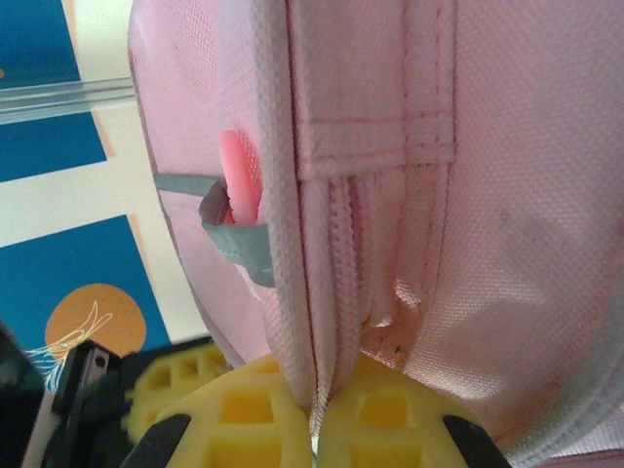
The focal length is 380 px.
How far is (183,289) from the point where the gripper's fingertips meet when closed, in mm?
717

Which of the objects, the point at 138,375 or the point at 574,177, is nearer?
the point at 574,177

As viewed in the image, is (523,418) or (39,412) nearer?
(523,418)

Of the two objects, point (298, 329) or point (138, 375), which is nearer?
point (298, 329)

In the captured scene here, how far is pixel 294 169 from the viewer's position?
0.203ft

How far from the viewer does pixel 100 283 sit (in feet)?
2.301

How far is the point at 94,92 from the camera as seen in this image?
2.337ft

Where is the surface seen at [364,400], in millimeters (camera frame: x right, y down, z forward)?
(10, 31, 69)

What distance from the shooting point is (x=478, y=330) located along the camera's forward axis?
0.276ft

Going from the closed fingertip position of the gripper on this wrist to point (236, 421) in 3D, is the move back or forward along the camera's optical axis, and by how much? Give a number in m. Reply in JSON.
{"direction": "back", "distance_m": 0.026}

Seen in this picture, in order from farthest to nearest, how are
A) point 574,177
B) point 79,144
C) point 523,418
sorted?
point 79,144
point 523,418
point 574,177

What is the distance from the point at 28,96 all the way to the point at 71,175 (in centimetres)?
14.8

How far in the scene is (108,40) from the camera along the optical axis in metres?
0.604

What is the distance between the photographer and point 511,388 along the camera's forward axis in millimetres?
83

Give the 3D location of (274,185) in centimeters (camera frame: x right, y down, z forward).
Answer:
(-0.6, -0.7, 6.1)

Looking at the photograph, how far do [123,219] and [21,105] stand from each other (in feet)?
0.841

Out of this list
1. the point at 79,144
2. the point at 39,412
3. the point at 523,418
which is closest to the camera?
the point at 523,418

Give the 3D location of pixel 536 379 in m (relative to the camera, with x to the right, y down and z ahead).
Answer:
(0.047, 0.030, 0.078)

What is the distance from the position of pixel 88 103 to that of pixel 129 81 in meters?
0.087

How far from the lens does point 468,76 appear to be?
0.069 meters

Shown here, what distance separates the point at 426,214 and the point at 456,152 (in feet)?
0.047

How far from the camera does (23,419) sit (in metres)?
0.124

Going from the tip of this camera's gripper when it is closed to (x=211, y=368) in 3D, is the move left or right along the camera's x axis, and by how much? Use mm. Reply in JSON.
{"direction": "left", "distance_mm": 42}

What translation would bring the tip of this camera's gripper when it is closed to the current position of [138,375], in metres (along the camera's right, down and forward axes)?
(-0.070, 0.024, 0.060)

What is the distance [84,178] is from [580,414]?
800mm

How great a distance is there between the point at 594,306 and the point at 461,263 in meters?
0.024

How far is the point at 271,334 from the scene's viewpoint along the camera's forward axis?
70mm
